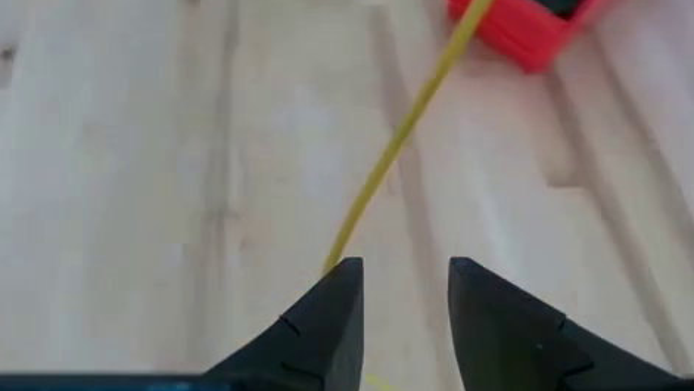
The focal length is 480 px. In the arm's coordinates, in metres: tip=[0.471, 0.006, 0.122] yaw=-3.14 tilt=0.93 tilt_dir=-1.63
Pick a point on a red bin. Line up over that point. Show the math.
Red bin: pixel (528, 33)
Spot straight below the gripper: (363, 389)
Offset right in the picture ≈ 0.099 m
Offset up in the picture ≈ 0.206 m
Picture right, in the arm's axes = (cos(yaw), sin(yaw)) = (cos(-3.14), sin(-3.14)) = (-1.000, -0.002)
Picture up, in the arm's axes = (-sin(yaw), cos(yaw)) = (0.002, -1.000)
Move = offset right × picture right + offset up × picture up = 0.099 × (-1.000, -0.002) + 0.206 × (0.002, -1.000) = (-0.099, -0.206) m
New position = tip + move = (0.471, 0.006) + (-0.099, -0.206) = (0.372, -0.200) m
Length of the move = √((-0.099)² + (-0.206)²) = 0.229 m
Lined up already (within 0.02 m)? 0.229 ≥ 0.02, so no
